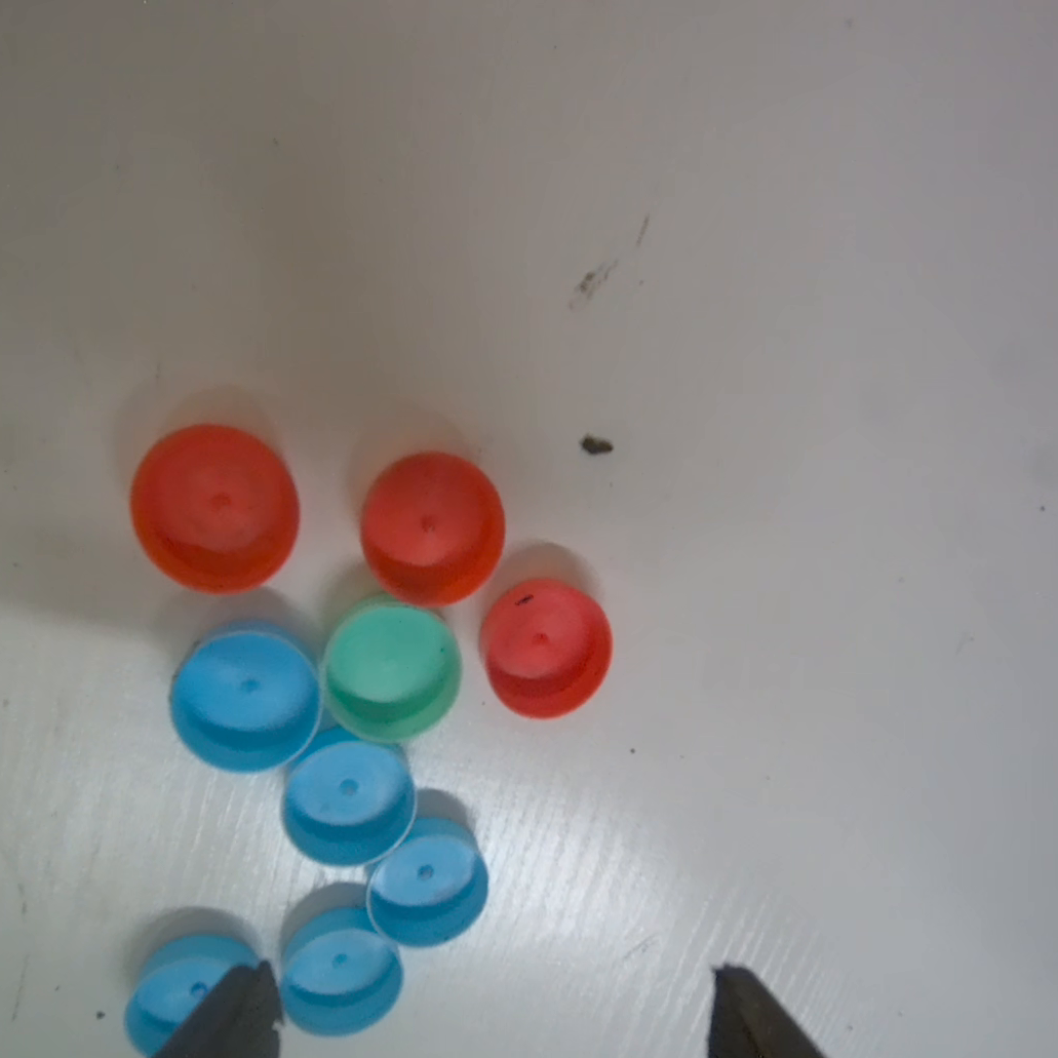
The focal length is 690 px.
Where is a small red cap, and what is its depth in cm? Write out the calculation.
Pixel: (210, 484)
Edge pixels: (178, 581), (251, 436)
Size in pixels = sqrt((251 - 178)^2 + (581 - 436)^2) = 162 px
Real size ≈ 2.6 cm
Depth = focal length * real size / size in pixels = 690 * 2.6 / 162 = 11.1 cm
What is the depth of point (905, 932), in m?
0.20
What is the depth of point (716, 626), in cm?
15.1
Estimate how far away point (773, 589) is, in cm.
15.2
